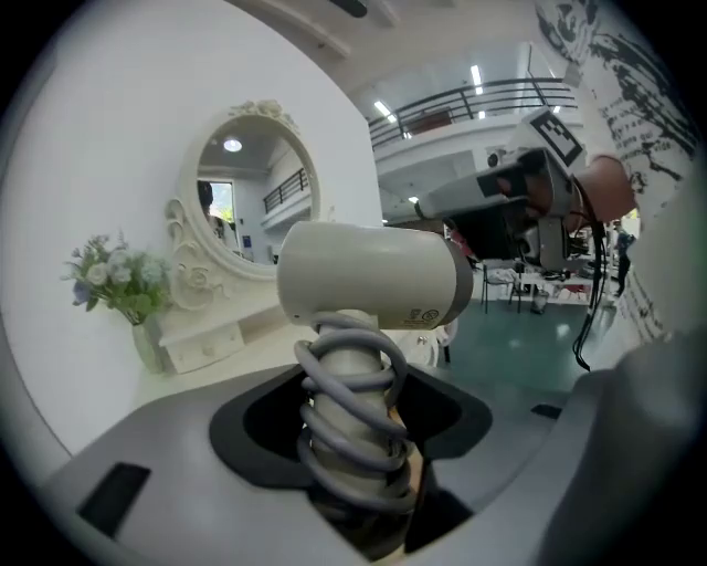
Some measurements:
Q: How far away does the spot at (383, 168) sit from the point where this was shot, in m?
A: 2.612m
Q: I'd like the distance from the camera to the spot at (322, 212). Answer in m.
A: 0.670m
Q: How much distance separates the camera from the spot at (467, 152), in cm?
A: 177.9cm
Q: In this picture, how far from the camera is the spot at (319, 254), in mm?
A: 83mm
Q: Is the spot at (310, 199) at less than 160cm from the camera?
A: yes
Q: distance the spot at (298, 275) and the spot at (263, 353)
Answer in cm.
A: 37.1cm
